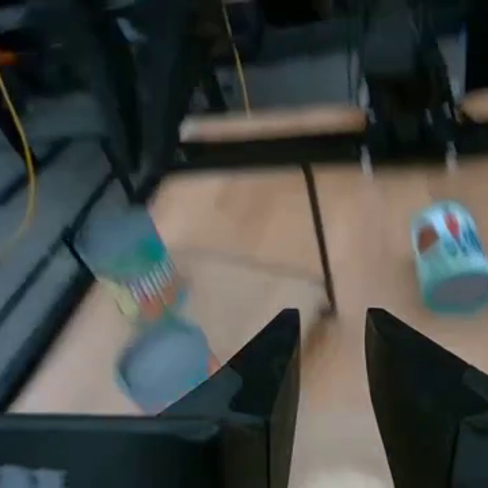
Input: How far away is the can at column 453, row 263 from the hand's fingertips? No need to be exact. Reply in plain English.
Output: Around 0.28m, I'd say.
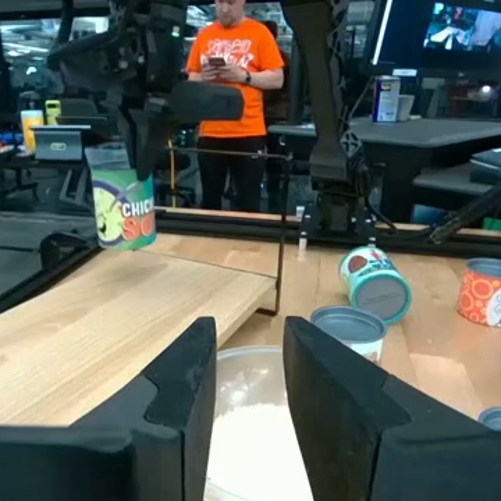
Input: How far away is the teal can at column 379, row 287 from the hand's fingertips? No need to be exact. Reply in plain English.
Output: Around 0.41m, I'd say.
